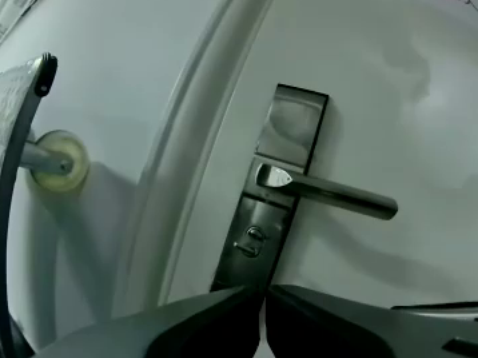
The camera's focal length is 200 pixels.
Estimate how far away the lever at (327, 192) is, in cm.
17.8
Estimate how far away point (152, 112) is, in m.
0.328
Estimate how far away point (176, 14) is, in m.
0.349
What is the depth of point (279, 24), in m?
0.265
